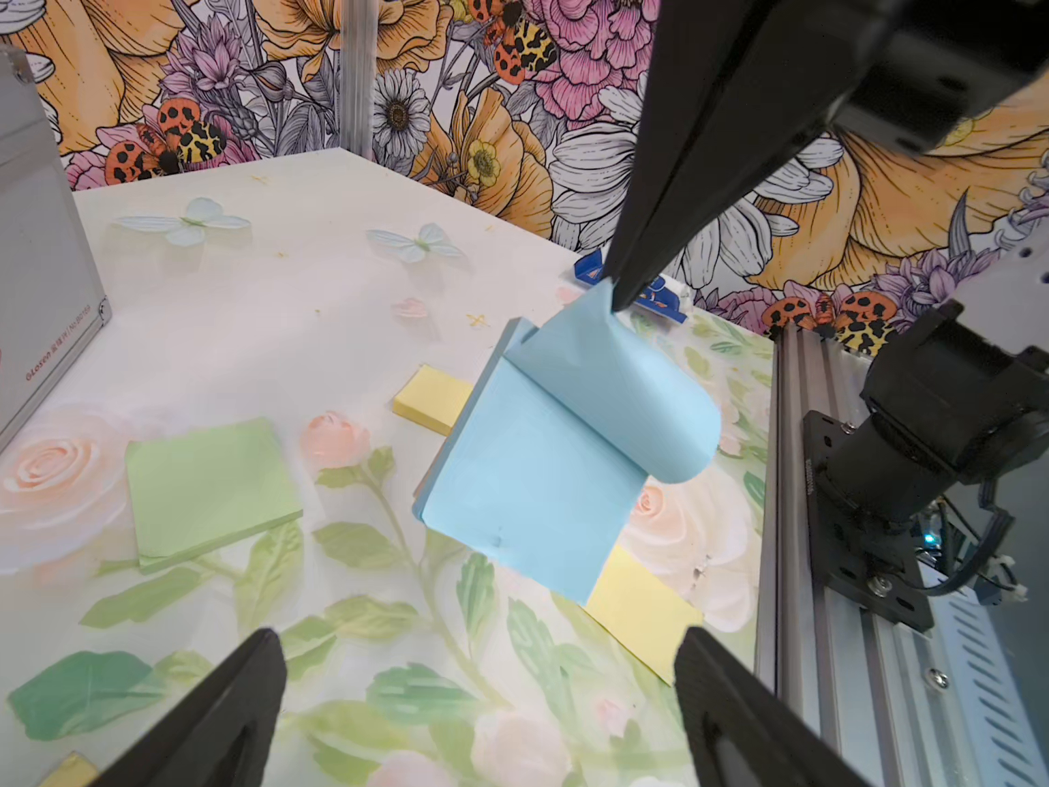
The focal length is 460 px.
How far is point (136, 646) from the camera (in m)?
0.203
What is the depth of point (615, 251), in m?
0.150
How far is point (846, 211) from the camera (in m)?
0.542
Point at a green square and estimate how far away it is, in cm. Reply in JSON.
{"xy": [210, 484], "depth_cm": 26.5}
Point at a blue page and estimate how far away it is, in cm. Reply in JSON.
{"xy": [528, 489], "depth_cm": 17.8}
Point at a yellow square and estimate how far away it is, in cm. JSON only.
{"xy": [433, 399], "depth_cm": 35.0}
